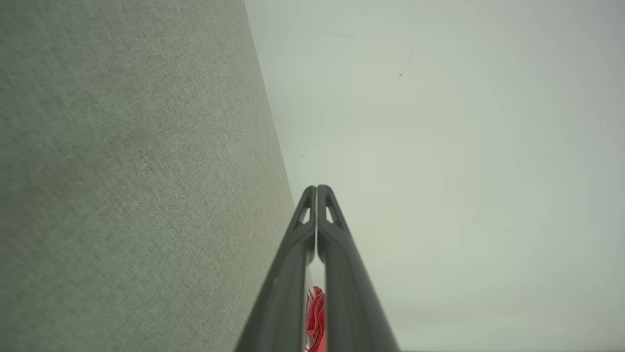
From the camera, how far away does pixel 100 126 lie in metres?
0.131

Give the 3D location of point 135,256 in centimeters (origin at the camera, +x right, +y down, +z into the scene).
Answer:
(-11.7, 4.7, 15.1)

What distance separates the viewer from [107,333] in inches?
5.17

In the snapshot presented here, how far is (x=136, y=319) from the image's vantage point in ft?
0.489

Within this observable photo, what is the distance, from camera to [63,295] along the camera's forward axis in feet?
0.366

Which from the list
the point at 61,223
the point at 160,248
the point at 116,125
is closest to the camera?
the point at 61,223

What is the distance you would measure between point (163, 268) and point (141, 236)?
1.24 inches

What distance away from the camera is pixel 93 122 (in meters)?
0.127

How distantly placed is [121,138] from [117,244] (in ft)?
0.215

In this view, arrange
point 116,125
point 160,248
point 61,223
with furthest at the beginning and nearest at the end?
1. point 160,248
2. point 116,125
3. point 61,223

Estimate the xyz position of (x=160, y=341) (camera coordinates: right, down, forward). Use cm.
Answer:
(-11.3, 11.4, 16.7)

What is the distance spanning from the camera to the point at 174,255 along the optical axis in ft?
0.591

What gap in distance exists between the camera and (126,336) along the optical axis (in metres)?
0.142

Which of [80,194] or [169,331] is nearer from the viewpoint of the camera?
[80,194]

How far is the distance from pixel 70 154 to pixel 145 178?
4.5 centimetres

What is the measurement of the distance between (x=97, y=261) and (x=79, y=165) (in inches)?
2.16

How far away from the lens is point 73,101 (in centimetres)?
11.8

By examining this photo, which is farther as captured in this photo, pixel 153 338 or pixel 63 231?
pixel 153 338

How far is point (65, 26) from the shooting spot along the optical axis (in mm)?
112

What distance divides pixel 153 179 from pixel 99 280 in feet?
0.226

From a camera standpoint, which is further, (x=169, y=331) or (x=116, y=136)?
(x=169, y=331)

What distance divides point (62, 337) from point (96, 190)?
0.252 feet

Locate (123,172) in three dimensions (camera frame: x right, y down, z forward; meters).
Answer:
(-0.120, -0.008, 0.144)
